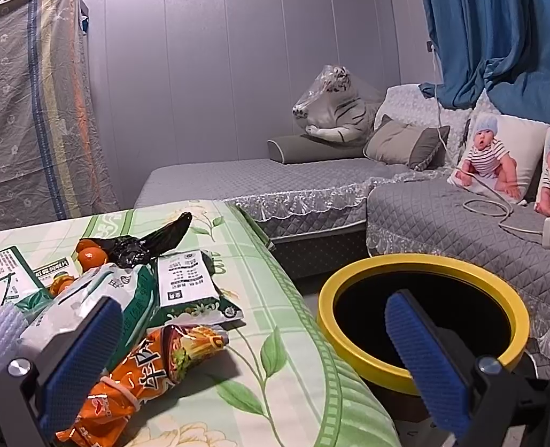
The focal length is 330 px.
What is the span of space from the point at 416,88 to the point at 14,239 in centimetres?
221.0

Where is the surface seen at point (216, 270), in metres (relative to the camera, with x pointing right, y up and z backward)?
(-0.074, -0.060, -0.411)

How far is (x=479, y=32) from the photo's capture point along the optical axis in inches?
55.35

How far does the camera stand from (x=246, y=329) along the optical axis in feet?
0.965

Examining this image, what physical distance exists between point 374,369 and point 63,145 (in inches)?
63.58

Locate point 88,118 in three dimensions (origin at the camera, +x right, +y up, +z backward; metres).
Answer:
(-0.940, 0.526, -1.410)

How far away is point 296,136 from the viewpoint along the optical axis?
2.091 metres

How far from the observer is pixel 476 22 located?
1.386 m

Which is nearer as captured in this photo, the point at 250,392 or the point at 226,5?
the point at 250,392

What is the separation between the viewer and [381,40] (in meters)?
2.241

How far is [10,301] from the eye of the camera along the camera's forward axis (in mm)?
253

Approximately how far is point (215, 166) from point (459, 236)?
1.488 metres

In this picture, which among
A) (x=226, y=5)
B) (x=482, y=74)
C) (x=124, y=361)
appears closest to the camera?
(x=124, y=361)

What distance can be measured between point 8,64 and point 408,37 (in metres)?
2.701

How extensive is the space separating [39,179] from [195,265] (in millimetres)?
1460

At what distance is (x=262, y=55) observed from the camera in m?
2.010

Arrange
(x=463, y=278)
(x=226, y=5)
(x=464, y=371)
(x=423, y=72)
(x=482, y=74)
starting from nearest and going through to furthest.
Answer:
(x=464, y=371) < (x=463, y=278) < (x=482, y=74) < (x=226, y=5) < (x=423, y=72)

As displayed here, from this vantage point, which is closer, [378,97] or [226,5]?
[226,5]

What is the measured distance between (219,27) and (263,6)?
0.352 metres

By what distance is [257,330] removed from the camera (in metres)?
0.293

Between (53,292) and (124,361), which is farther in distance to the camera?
(53,292)

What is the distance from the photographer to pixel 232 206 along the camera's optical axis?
76.6 cm

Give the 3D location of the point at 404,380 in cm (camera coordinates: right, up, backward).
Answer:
(11.8, -14.2, -25.5)
